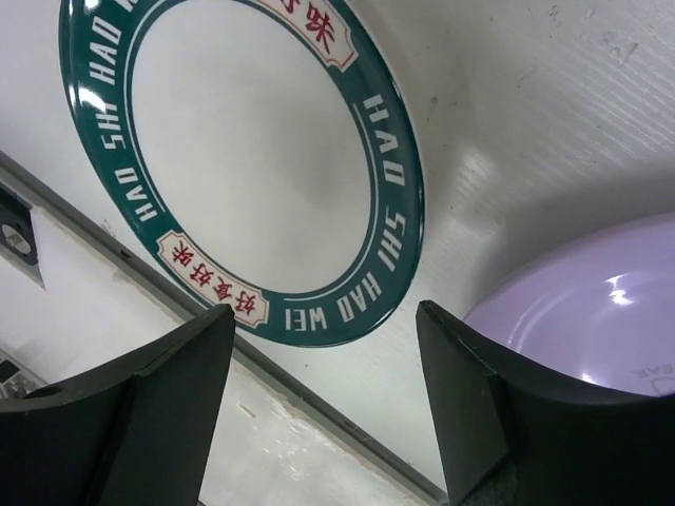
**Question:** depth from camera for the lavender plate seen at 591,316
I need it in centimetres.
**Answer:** 16.4

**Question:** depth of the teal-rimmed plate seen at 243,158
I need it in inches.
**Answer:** 7.5

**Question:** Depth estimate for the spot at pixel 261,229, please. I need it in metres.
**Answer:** 0.211

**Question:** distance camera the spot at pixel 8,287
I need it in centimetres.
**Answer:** 45.9

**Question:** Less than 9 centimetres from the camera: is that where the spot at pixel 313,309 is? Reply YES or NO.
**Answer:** NO

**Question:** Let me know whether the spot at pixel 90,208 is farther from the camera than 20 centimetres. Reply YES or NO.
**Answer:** YES

